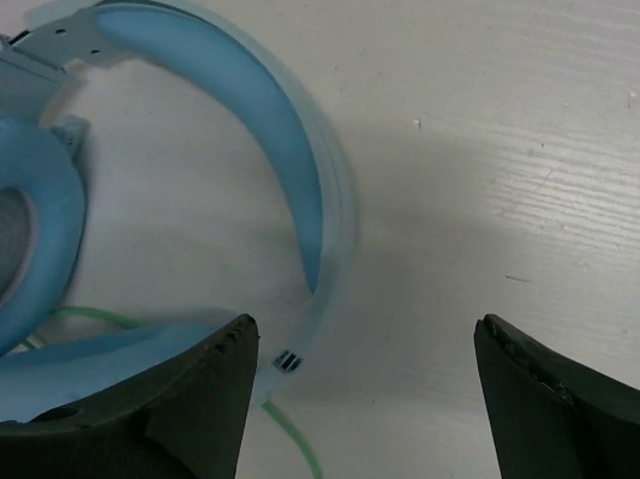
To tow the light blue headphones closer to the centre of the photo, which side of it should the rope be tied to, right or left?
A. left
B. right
B
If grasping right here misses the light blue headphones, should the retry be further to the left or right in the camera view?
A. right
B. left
B
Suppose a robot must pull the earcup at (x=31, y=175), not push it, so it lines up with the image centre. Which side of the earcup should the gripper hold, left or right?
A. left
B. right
B
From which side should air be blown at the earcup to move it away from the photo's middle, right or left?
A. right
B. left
A
